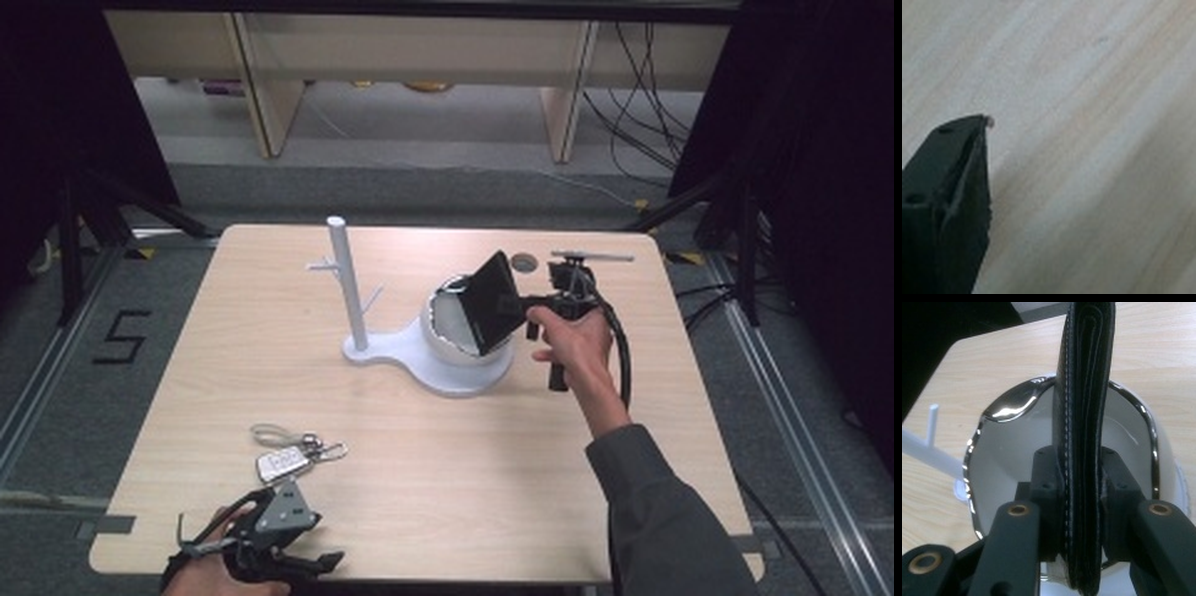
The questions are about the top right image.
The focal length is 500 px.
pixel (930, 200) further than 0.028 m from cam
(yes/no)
Yes.
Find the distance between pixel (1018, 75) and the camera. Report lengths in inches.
5.0 in.
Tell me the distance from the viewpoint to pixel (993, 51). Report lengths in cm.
12.8 cm.
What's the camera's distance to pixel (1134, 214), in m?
0.117 m.
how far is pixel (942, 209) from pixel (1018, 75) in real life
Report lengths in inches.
2.4 in.
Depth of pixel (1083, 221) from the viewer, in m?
0.116 m.
